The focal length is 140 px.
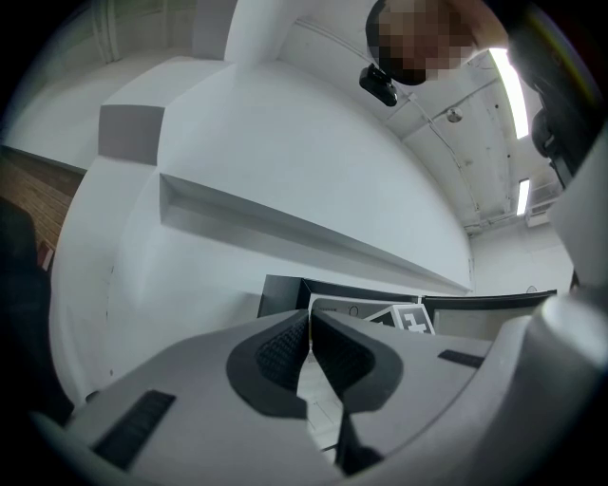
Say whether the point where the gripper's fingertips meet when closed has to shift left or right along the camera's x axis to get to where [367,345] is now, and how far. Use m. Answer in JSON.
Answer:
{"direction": "right", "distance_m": 0.021}

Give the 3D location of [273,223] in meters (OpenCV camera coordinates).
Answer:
(-0.155, -0.087, 0.665)

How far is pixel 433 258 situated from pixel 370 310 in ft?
3.906

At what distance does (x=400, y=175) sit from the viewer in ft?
3.683

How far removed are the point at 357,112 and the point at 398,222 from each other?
3.780ft

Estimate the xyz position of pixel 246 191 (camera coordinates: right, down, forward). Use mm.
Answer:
(-222, -190, 497)

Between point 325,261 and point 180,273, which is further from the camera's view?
point 325,261

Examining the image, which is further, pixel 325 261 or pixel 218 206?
pixel 325 261

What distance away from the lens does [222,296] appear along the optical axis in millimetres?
519

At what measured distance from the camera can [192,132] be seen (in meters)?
0.426

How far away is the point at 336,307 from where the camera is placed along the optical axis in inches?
18.76

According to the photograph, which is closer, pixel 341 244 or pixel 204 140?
pixel 204 140

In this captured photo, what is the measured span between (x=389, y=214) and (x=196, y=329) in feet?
4.036

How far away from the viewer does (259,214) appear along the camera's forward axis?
594 millimetres

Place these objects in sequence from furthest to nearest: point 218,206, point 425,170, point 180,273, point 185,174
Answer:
point 425,170
point 218,206
point 180,273
point 185,174

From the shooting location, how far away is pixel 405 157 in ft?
4.309

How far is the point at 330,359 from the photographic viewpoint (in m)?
0.080

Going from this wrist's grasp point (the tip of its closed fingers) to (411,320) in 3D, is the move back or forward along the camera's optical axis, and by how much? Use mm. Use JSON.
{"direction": "forward", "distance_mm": 52}

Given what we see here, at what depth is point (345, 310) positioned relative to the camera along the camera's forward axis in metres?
0.489

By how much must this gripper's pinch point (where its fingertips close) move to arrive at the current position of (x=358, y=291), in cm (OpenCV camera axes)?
(9.9, 4.9, 16.3)

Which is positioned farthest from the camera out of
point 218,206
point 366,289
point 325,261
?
point 325,261

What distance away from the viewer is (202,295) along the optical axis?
486 millimetres

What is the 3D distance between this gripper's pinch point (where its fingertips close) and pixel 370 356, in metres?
0.062

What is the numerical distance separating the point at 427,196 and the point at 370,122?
3.550 ft

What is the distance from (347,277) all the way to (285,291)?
0.610 metres

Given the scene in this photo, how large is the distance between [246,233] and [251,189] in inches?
8.02

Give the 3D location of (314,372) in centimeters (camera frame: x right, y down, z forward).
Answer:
(2.8, 40.7, 35.3)
